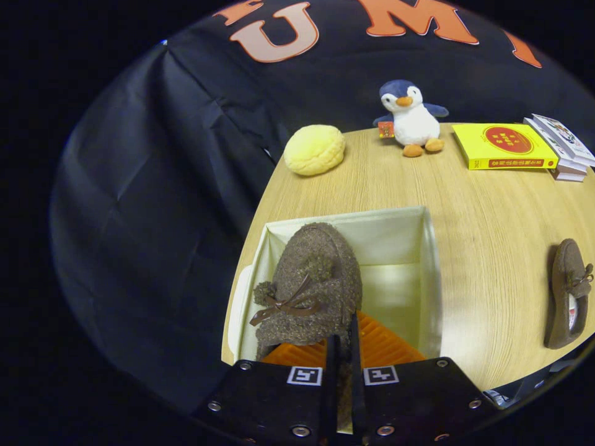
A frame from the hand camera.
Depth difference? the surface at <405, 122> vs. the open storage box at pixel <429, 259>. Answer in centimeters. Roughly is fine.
approx. 23 centimeters
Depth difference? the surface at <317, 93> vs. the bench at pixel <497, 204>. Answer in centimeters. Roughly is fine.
approx. 36 centimeters
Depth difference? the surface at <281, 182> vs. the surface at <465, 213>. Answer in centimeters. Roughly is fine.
approx. 31 centimeters
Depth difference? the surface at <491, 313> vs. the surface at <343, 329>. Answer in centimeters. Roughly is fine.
approx. 7 centimeters
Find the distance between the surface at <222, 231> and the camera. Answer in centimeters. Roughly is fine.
approx. 94 centimeters
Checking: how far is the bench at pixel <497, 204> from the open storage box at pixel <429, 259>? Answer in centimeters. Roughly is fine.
approx. 30 centimeters
